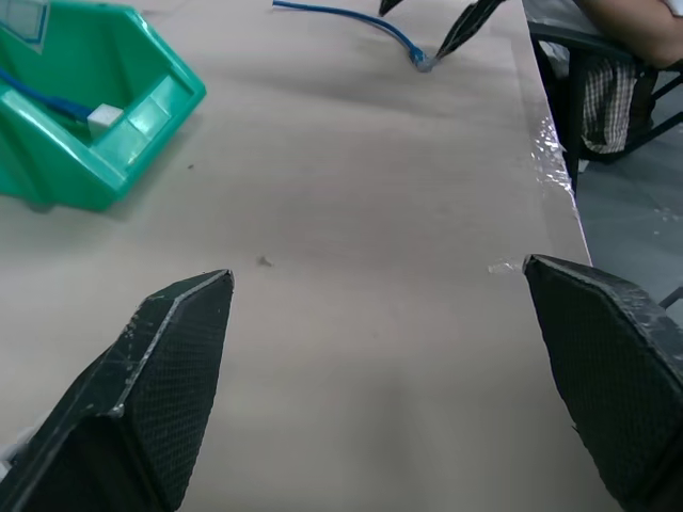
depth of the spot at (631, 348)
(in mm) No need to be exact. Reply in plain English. The spot at (631, 348) sits about 63 millimeters away.
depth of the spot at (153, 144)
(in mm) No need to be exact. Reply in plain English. The spot at (153, 144) sits about 250 millimeters away.
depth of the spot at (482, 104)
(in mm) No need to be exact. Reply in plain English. The spot at (482, 104) sits about 351 millimeters away.
